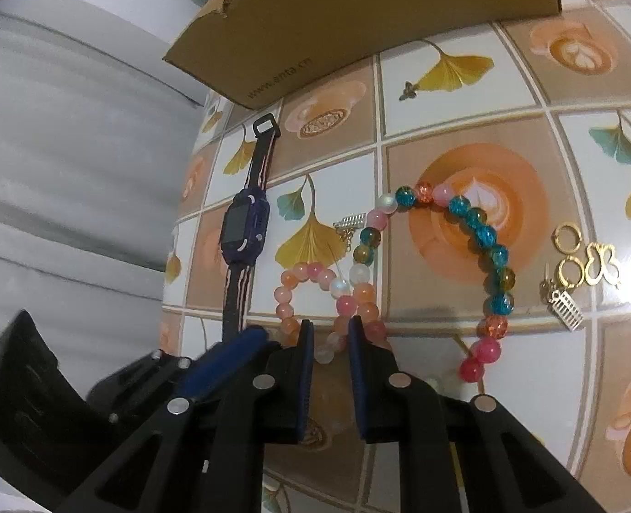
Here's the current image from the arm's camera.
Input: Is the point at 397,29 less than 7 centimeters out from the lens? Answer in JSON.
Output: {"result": false}
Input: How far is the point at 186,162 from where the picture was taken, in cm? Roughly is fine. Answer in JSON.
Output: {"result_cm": 131}
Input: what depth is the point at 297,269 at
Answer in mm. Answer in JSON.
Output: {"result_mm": 168}
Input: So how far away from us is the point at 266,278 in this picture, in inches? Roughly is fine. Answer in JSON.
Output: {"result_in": 7}
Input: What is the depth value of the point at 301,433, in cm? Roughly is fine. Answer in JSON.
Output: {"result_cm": 7}
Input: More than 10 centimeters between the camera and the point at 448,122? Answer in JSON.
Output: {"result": true}
